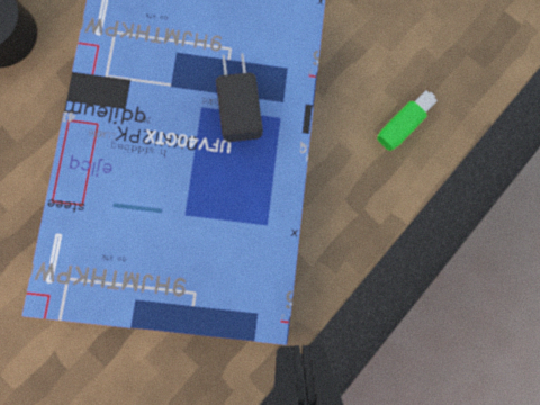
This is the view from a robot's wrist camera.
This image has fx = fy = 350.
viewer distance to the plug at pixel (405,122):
26.6 centimetres
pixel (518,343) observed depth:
56.9 centimetres
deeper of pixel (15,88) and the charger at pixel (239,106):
pixel (15,88)
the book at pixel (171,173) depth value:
23.9 centimetres
